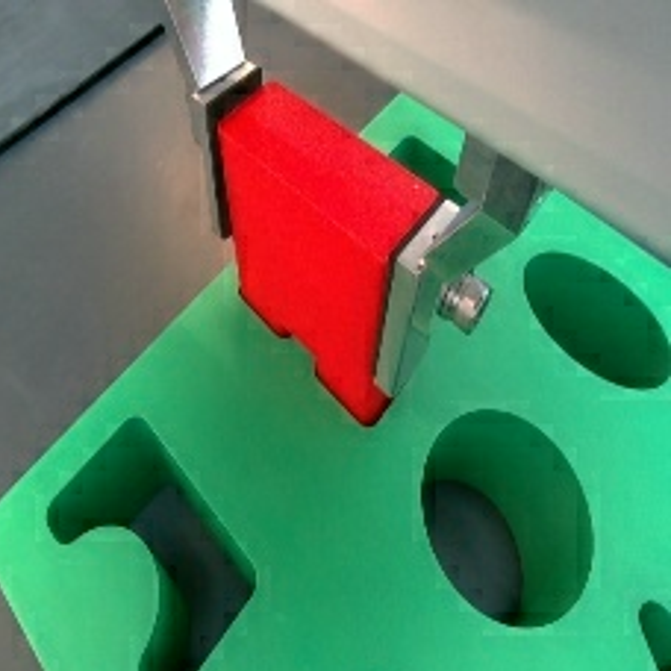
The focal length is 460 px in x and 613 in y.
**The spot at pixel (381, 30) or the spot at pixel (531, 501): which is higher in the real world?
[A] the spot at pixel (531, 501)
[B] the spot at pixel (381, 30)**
B

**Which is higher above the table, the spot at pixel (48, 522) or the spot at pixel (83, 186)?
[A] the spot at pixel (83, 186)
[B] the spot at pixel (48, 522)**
B

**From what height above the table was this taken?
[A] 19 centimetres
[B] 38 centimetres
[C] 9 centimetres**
A

